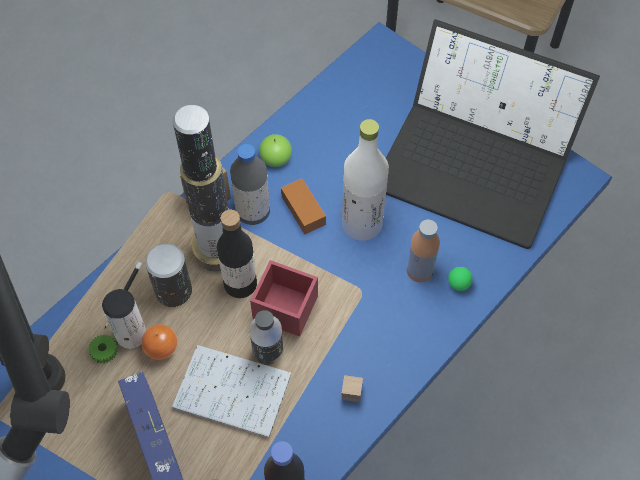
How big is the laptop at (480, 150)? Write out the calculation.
True span ≈ 33.4 cm
Opposite edges: (456, 221), (517, 47)
Span in pixels = √((517 − 456)² + (221 − 47)²) = 184 px
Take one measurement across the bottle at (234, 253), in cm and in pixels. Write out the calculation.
True span ≈ 5.8 cm
Opposite edges: (218, 256), (252, 251)
Span in pixels = √((252 − 218)² + (256 − 251)²) = 34 px
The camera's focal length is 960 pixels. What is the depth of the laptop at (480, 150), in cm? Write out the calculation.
Distance from the camera = focal length × true span ÷ span in pixels = 960 × 33.4 ÷ 184 = 174.3 cm
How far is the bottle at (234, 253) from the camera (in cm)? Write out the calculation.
Distance from the camera = focal length × true span ÷ span in pixels = 960 × 5.8 ÷ 34 = 163.8 cm
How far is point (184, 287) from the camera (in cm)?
166.3
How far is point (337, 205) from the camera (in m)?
1.810
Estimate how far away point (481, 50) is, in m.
1.774
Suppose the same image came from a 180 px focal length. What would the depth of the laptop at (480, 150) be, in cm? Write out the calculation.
Distance from the camera = focal length × true span ÷ span in pixels = 180 × 33.4 ÷ 184 = 32.7 cm
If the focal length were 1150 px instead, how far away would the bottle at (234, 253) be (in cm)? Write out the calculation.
Distance from the camera = focal length × true span ÷ span in pixels = 1150 × 5.8 ÷ 34 = 196.2 cm
